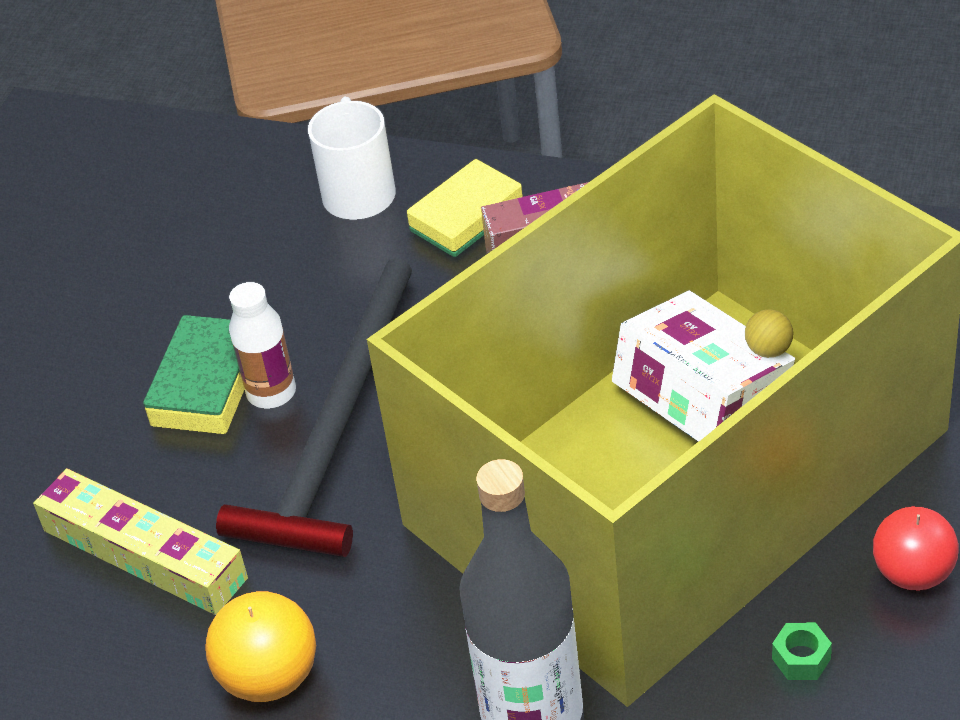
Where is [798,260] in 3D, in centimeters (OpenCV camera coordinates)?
(26.7, -8.4, 172.8)

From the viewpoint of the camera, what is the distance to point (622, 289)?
68.43 inches

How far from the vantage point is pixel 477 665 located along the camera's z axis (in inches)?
56.77

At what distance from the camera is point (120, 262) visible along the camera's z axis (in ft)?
6.421

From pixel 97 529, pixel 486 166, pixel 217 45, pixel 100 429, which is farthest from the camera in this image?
pixel 217 45

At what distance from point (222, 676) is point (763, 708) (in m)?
0.408

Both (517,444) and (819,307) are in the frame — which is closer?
(517,444)

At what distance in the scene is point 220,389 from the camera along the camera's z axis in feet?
5.856

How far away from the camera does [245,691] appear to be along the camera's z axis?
1.551m

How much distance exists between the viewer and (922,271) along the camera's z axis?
1535 millimetres

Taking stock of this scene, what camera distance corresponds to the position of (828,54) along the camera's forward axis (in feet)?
11.071

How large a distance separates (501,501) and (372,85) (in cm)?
145.0

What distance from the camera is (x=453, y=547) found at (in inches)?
64.66

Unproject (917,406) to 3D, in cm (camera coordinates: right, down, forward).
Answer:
(35.0, 3.7, 164.8)

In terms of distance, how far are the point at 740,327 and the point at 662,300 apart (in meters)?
0.089

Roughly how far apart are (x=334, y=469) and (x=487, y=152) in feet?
1.378

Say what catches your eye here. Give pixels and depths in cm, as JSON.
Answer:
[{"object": "ball", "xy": [768, 333], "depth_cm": 167.3}, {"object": "hammer", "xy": [322, 443], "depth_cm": 173.8}]

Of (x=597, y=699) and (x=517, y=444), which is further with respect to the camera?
(x=597, y=699)
